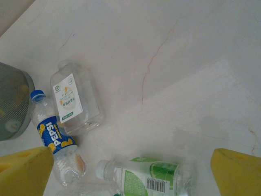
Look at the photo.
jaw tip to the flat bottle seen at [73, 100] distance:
247 mm
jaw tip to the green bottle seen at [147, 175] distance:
155 mm
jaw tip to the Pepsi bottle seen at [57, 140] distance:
269 mm
